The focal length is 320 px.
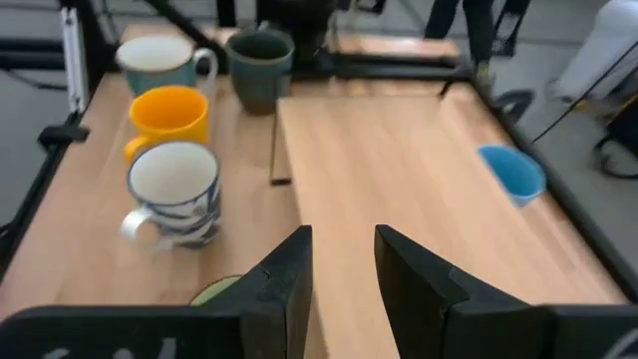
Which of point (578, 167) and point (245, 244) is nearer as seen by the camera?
point (245, 244)

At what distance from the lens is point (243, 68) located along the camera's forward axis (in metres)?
0.462

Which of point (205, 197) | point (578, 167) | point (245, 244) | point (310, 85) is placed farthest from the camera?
point (578, 167)

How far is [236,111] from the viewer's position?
0.551 meters

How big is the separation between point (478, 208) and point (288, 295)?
0.887ft

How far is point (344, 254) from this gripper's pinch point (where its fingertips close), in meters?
0.135

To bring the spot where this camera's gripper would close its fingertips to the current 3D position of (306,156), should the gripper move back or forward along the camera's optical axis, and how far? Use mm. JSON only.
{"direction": "forward", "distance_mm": 190}

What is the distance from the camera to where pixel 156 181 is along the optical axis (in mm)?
320

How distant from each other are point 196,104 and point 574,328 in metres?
0.438

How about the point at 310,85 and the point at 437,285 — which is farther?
the point at 310,85

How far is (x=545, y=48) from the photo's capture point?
2946 mm

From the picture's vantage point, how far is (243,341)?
0.035 m

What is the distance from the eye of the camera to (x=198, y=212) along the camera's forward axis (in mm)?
317

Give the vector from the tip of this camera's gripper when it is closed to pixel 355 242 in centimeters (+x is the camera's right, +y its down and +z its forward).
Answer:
(1.9, 2.8, 13.8)

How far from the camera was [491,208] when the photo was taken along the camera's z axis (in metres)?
0.289

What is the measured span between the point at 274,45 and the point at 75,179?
0.339 meters

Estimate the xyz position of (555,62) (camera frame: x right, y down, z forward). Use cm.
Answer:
(207.9, -103.8, 279.0)

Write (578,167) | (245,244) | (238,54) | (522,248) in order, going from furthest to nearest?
(578,167)
(238,54)
(245,244)
(522,248)

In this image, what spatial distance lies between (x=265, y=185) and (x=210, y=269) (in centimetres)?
13.8

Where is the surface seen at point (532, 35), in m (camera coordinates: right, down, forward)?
(2.090, -1.415, 3.103)

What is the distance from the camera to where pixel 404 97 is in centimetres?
38.1

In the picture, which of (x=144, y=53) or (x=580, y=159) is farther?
(x=580, y=159)

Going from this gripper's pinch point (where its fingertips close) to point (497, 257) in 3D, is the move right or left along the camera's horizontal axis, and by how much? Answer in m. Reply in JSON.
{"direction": "right", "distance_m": 0.135}

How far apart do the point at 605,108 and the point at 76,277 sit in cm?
322.3

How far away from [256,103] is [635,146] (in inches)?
98.23

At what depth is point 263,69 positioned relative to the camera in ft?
1.509

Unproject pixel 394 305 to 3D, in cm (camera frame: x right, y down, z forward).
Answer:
(2.1, 3.3, 8.7)
